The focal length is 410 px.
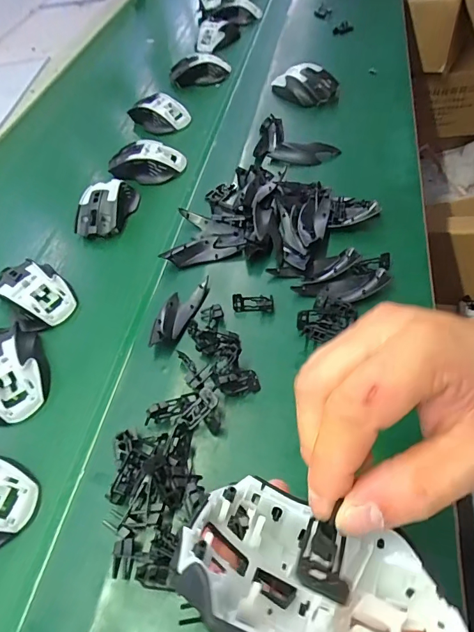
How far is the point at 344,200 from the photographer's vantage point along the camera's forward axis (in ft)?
1.676

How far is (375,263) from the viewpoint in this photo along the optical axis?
0.449 meters

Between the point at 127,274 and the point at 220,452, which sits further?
the point at 127,274

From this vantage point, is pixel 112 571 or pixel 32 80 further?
pixel 32 80

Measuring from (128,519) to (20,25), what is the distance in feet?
3.915

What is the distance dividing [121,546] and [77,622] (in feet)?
0.177

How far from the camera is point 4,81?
2.730 ft

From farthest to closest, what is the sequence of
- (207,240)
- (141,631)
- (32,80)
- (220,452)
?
(32,80) → (207,240) → (220,452) → (141,631)

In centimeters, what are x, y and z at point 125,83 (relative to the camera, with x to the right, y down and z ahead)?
(-35.8, -74.7, 131.9)

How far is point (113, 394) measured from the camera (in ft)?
1.301

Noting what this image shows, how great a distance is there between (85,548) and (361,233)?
16.54 inches

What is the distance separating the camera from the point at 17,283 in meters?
0.453

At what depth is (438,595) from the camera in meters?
0.172

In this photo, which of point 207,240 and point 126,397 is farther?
point 207,240

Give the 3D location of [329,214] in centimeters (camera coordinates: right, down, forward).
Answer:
(11.1, -12.2, 49.2)

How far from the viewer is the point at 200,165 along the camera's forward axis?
60.6 cm

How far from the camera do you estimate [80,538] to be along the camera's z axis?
0.322 m

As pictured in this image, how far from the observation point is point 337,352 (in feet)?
0.637

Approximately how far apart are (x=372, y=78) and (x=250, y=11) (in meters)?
0.340

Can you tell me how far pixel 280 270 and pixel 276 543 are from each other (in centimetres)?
30.5

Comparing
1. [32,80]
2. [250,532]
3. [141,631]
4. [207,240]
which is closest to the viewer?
[250,532]

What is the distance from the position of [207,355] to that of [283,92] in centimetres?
48.9

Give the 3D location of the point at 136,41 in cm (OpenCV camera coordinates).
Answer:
(-29.7, -81.1, 121.0)
